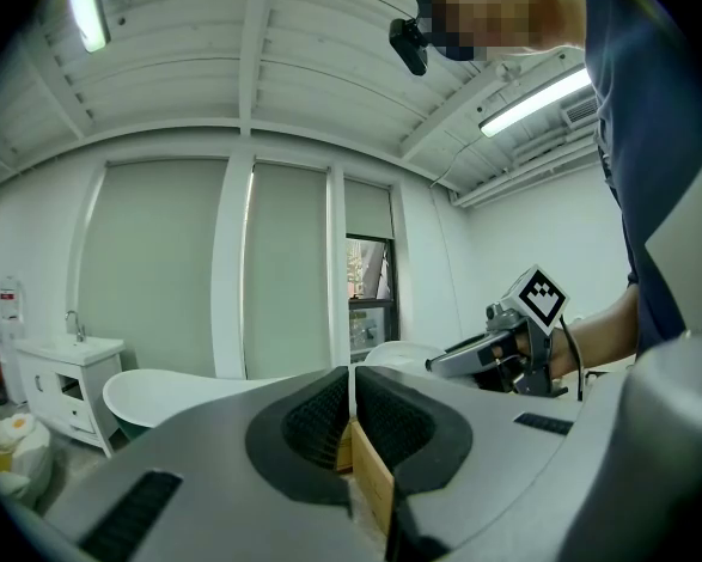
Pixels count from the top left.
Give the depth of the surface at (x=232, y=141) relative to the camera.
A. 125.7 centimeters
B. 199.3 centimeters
A. 125.7 centimeters
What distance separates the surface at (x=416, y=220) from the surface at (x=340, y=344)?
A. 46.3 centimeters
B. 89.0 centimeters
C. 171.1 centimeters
C. 171.1 centimeters
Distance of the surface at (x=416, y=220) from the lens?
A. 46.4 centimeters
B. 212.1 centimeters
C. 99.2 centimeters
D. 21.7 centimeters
B. 212.1 centimeters
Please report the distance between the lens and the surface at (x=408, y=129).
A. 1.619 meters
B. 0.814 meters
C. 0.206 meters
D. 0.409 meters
A. 1.619 meters
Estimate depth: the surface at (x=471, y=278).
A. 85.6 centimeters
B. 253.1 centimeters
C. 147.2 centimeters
B. 253.1 centimeters
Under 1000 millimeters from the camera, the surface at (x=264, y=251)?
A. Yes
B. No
B. No
